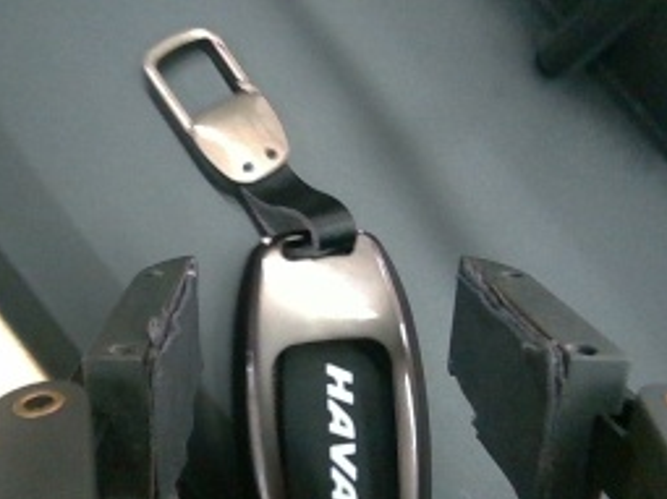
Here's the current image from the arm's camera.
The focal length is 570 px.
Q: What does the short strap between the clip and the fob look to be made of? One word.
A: Leather
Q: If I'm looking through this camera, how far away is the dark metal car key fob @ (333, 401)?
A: 0.098 m
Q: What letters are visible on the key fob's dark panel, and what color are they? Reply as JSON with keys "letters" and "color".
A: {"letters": "HAVA", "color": "white"}
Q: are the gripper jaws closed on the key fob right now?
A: No, they're open on either side of it.
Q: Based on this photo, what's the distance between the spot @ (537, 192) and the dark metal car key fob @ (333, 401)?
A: 0.087 m
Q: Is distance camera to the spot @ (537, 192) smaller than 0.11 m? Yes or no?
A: no
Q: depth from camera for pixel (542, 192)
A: 0.154 m
